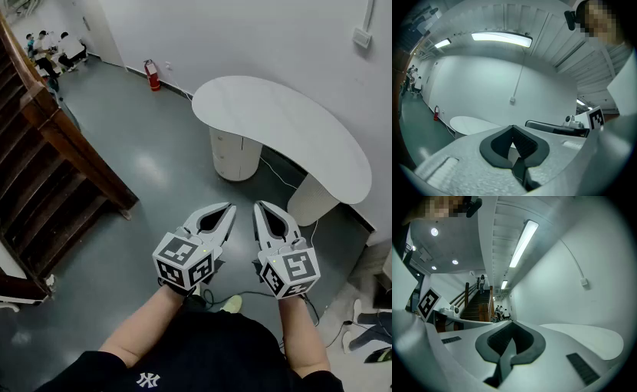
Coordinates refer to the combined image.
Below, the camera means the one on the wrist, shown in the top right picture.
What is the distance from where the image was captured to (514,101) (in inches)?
45.34

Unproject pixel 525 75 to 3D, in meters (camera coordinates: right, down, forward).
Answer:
(0.253, -0.496, 1.243)

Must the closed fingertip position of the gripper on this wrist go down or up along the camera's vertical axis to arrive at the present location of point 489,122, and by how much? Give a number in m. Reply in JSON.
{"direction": "down", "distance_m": 0.439}

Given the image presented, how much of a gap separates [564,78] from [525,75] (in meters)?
1.254

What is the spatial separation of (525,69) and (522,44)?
54.5 cm

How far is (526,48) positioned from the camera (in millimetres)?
1164

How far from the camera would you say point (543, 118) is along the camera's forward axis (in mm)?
1162

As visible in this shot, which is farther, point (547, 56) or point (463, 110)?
point (547, 56)

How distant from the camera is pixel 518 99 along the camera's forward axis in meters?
1.164

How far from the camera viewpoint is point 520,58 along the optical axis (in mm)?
1301

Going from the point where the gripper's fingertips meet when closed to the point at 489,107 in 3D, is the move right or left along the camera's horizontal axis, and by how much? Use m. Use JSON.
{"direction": "left", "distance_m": 0.515}

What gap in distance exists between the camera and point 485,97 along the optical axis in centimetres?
112.4

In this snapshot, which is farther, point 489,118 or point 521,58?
point 521,58

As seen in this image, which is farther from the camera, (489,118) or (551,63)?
(551,63)

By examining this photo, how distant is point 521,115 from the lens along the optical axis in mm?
1131

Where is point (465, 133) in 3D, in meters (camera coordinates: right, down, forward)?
(-0.547, 0.407, 0.467)

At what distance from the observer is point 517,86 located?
119.9 centimetres

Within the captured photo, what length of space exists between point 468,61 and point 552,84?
7.736ft

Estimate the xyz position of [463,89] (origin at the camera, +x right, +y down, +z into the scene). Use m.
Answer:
(-1.197, -0.194, 1.111)

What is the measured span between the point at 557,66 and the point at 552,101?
3.571ft

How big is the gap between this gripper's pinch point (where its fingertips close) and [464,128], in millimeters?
833

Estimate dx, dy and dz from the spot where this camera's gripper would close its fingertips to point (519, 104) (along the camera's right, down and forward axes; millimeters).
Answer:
(111, 100, 1043)

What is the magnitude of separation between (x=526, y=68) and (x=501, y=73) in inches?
23.93

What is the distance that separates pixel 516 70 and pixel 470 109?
1.361 meters

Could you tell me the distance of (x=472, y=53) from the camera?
48.78 inches
